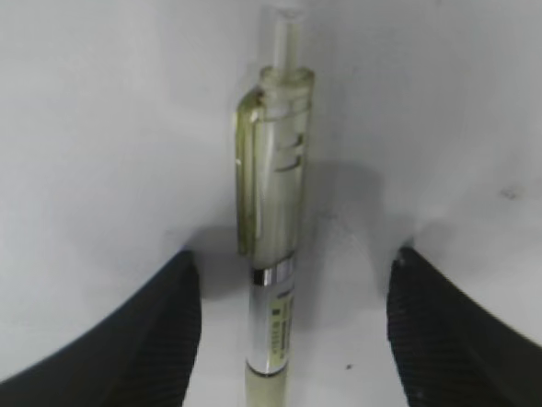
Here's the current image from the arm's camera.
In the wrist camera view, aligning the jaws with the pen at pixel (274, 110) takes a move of 0.1 inches to the left and 1.9 inches up.
